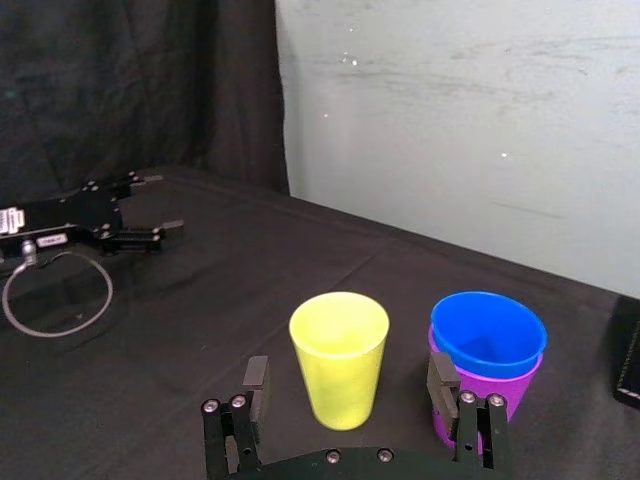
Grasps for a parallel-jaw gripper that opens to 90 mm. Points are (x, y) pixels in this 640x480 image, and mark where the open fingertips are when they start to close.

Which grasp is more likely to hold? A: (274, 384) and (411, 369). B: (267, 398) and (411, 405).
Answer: A

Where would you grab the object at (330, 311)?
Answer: [[279, 357], [402, 353]]

